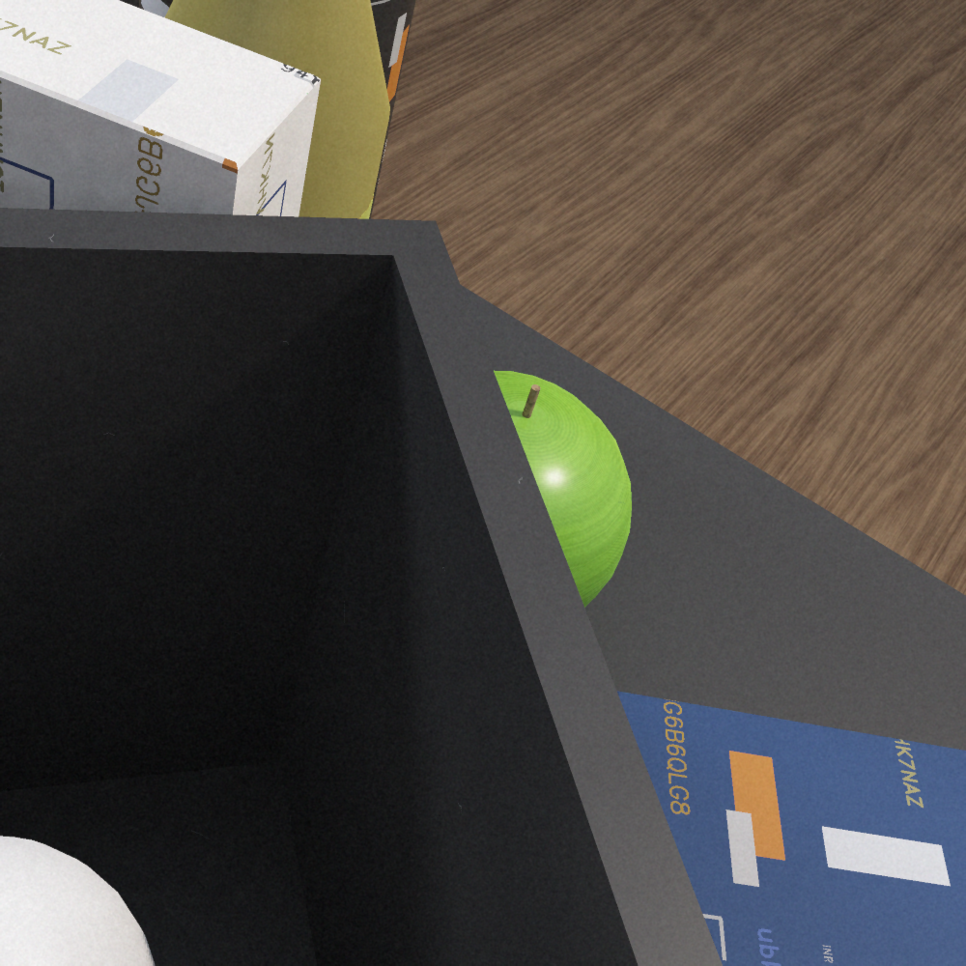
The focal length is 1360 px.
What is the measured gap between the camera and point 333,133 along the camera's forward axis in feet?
1.030

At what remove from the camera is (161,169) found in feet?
0.791

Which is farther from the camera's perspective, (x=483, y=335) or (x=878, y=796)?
(x=483, y=335)

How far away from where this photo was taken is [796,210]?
2.473 meters

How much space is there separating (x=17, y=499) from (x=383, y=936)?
0.110m

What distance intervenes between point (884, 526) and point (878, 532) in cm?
1.8

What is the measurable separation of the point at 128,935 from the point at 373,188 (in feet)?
0.661

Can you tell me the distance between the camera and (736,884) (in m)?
0.294

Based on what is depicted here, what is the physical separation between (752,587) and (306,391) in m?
0.228

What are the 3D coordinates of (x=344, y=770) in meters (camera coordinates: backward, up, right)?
(-0.291, -0.061, -0.030)

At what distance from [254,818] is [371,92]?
0.181 meters

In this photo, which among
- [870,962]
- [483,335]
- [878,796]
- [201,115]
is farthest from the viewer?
[483,335]

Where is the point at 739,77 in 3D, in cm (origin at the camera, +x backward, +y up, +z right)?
(-278.2, 82.6, 52.3)

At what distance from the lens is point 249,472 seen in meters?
0.274

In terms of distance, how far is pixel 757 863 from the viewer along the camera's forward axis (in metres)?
0.299

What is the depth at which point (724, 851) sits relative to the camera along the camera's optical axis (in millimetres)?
299

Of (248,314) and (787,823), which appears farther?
(787,823)

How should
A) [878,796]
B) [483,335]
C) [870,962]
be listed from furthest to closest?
1. [483,335]
2. [878,796]
3. [870,962]

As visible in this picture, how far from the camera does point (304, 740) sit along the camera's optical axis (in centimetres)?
32.7

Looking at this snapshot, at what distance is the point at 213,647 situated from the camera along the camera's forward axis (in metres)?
0.314

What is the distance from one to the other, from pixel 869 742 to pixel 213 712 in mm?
160

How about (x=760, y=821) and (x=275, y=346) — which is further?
(x=760, y=821)

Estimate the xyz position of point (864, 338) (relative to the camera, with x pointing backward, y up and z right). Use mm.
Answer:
(-2241, 237, 626)
